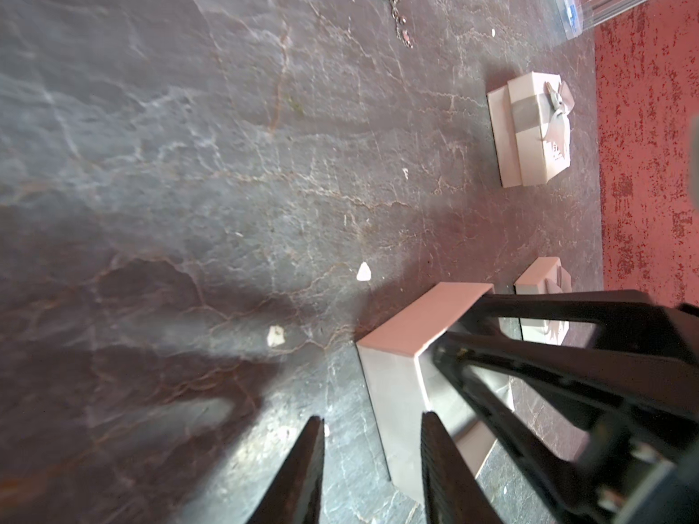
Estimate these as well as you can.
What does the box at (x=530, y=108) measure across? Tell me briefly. Looks like 6.3 centimeters.
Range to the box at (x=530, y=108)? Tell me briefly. Roughly 22.3 centimeters from the viewpoint.
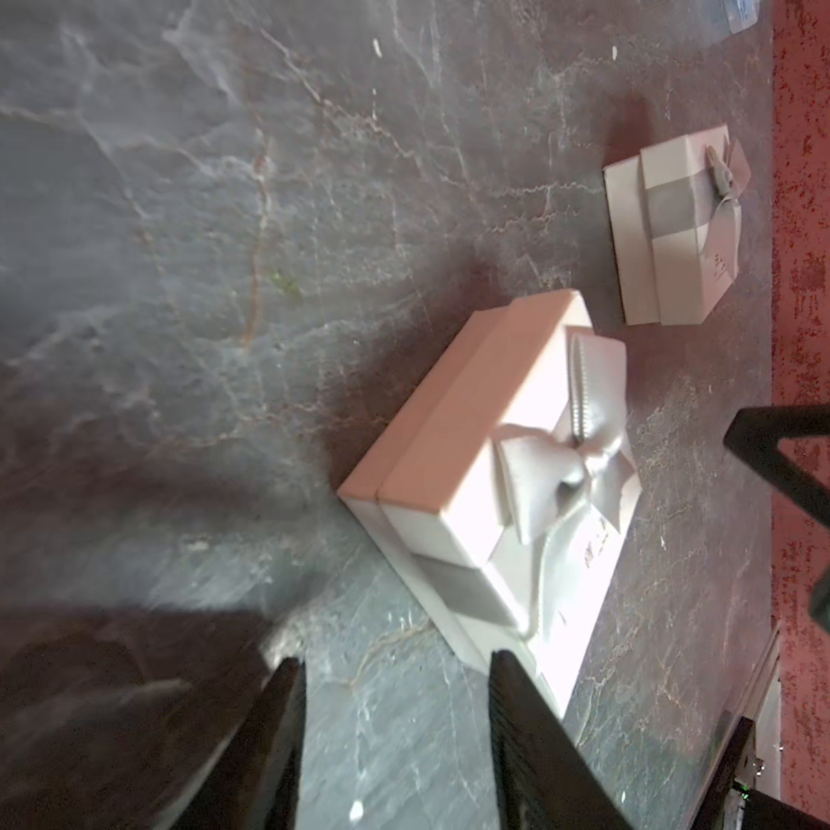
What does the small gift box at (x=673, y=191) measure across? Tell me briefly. Looks like 6.2 centimeters.
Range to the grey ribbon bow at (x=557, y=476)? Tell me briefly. Roughly 10.2 centimeters from the viewpoint.
